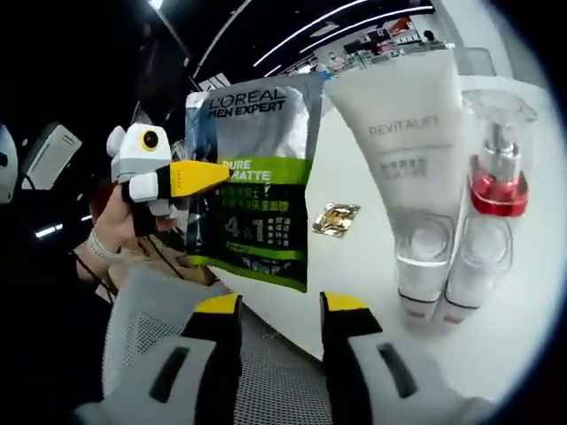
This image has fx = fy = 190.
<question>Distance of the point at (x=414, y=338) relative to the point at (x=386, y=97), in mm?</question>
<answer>178 mm</answer>
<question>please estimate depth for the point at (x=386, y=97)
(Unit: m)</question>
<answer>0.054 m</answer>
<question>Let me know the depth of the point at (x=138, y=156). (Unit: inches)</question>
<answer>6.1 in</answer>
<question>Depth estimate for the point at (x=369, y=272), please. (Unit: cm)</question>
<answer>18.3 cm</answer>
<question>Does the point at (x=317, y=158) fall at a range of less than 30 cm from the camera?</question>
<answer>No</answer>
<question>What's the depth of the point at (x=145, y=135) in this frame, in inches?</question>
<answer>6.3 in</answer>
